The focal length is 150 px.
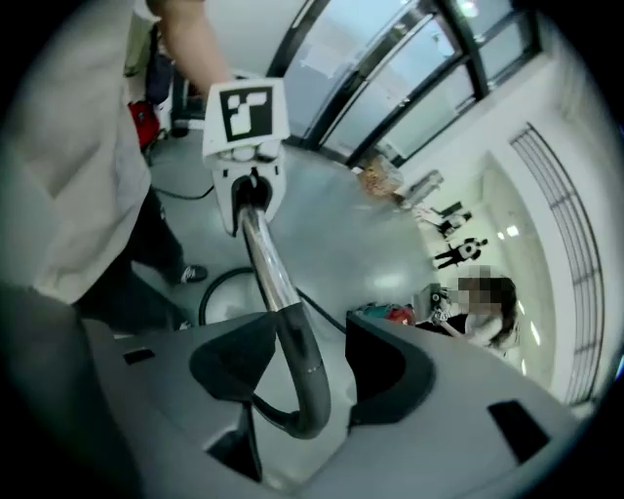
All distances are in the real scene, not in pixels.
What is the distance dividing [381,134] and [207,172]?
230.3cm

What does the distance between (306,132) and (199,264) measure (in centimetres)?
199.4

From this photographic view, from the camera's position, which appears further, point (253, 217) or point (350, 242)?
point (350, 242)

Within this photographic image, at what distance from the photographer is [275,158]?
0.178 meters

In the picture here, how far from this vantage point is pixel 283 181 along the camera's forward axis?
8.32 inches

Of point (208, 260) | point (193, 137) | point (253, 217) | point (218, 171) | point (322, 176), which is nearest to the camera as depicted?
point (218, 171)

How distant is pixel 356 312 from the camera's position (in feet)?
3.852

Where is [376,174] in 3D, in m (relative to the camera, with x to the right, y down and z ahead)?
(1.122, -1.134, 2.158)

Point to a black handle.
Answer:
[310, 390]

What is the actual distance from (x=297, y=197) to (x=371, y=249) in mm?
1096

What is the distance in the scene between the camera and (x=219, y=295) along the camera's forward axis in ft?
2.749

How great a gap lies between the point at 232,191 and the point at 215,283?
89.8cm

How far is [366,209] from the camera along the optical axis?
6.905 ft

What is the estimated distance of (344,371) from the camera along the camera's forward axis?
966 millimetres

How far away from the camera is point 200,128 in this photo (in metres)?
1.221

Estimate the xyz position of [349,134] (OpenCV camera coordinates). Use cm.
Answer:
(59.6, -157.6, 180.2)

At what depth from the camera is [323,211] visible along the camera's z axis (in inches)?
63.19

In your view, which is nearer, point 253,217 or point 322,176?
point 253,217
